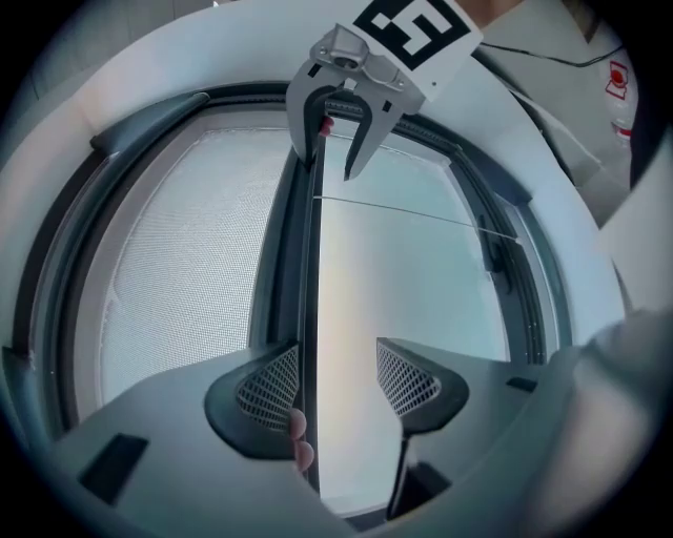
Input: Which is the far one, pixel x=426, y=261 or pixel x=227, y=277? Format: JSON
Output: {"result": "pixel x=426, y=261"}
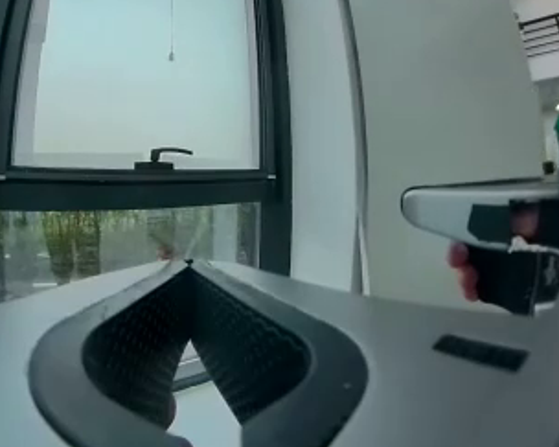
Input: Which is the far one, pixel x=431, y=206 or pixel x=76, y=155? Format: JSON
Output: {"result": "pixel x=76, y=155"}
